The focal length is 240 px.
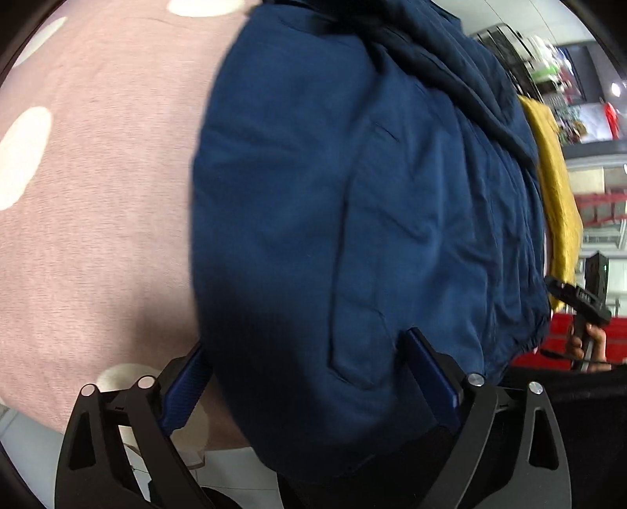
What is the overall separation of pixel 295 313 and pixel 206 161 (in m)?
0.08

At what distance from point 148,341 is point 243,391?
0.05 meters

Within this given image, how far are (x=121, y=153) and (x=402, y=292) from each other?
0.17m

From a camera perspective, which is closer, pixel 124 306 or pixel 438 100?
pixel 124 306

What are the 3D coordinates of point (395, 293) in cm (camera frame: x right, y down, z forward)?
(4.3, 1.6, 12.2)

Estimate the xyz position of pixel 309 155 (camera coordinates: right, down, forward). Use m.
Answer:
(-0.002, -0.051, 0.106)

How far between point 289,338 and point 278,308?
14 mm

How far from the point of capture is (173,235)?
0.329ft

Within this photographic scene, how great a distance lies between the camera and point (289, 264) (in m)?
0.10

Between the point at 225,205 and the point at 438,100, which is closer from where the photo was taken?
the point at 225,205

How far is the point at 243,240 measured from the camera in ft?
0.32

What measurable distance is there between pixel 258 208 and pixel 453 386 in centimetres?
10.3

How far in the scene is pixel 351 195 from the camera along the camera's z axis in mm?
116

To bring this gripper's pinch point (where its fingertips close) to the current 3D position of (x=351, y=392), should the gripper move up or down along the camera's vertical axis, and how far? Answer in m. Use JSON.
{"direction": "down", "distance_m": 0.029}

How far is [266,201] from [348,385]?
0.09 meters

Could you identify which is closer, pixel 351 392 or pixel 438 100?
pixel 351 392

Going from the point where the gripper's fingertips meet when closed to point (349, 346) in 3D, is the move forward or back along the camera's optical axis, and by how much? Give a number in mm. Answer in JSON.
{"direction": "back", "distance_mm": 24}

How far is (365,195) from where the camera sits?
0.12 metres

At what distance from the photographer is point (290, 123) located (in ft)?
0.34

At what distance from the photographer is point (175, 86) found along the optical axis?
0.10 m

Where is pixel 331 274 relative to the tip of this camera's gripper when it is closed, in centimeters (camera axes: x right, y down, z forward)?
(0.8, -3.0, -2.3)

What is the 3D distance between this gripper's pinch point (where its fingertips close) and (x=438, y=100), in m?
0.24

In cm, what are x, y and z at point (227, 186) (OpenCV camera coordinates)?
(-3.8, -3.4, 9.7)

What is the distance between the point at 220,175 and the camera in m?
0.10

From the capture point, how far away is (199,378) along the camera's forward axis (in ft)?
0.27
